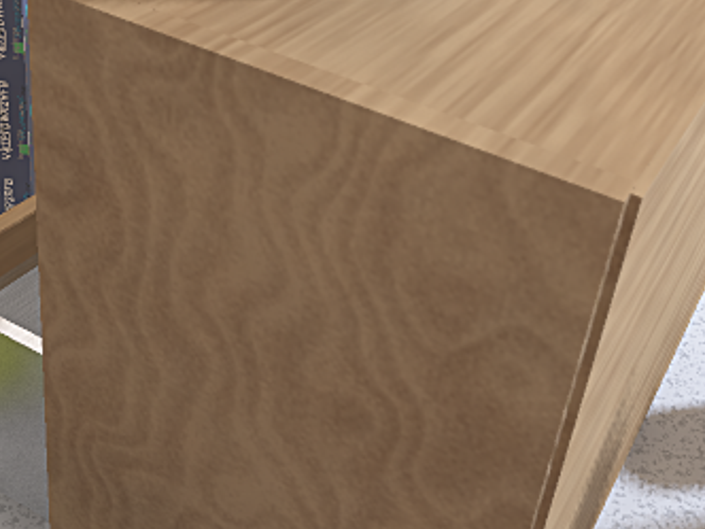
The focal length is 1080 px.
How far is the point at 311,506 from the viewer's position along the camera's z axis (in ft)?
1.41

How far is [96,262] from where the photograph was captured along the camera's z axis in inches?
16.65

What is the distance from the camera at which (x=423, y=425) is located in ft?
1.24

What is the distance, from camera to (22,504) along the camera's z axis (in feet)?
1.91

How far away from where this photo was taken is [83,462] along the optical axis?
0.49 m

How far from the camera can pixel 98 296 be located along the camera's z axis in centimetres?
43.2

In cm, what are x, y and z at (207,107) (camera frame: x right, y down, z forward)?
(-4.8, -5.2, 35.6)

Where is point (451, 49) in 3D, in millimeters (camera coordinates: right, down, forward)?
(34, -74, 366)

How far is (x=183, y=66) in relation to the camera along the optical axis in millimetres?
352

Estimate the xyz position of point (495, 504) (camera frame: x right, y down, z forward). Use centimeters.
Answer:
(4.9, 8.1, 37.8)

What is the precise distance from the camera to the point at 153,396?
1.460ft

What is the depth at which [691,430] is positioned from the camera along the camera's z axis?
0.70m
